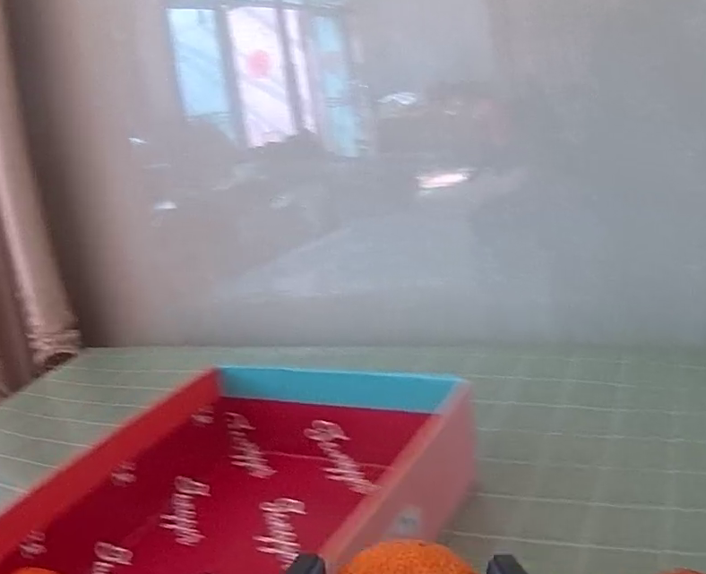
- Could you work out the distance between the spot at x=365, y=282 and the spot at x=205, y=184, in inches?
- They're about 7.5 inches apart.
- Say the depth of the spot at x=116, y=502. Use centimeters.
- About 32.2 centimeters from the camera.
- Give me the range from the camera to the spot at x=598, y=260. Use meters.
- Somewhere near 0.486 meters.
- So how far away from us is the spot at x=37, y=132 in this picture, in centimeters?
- 74.2 centimeters.
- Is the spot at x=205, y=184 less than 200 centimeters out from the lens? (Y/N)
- Y.
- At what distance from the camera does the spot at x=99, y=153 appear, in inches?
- Roughly 27.6 inches from the viewpoint.
